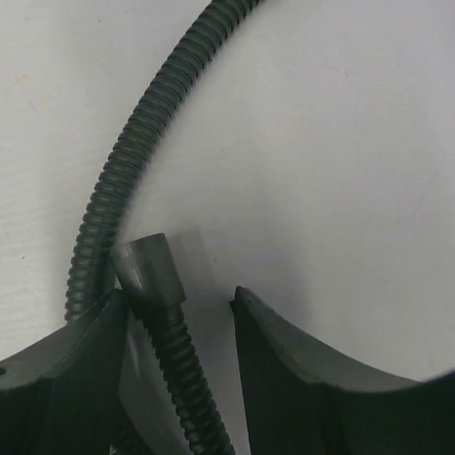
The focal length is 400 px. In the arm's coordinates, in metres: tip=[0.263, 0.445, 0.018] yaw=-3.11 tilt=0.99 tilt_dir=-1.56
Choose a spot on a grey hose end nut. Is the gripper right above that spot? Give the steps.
Grey hose end nut: at (143, 262)
Spot straight below the gripper: (179, 299)
Gap right in the image ≈ -0.013 m
Gap up in the image ≈ 0.012 m
Image right, in the arm's axes = (cos(yaw), sin(yaw)) = (cos(-3.11), sin(-3.11)) = (-1.000, -0.032)
Image up, in the arm's axes = (-sin(yaw), cos(yaw)) = (0.032, -1.000)
Move = gap right × image right + gap up × image up = -0.013 × (-1.000, -0.032) + 0.012 × (0.032, -1.000) = (0.013, -0.012) m
Goal = tip + move = (0.263, 0.445) + (0.013, -0.012) = (0.276, 0.433) m
Distance to move = √(0.013² + (-0.012)²) = 0.018 m
Lined up (within 0.02 m)? 0.018 < 0.02, so yes
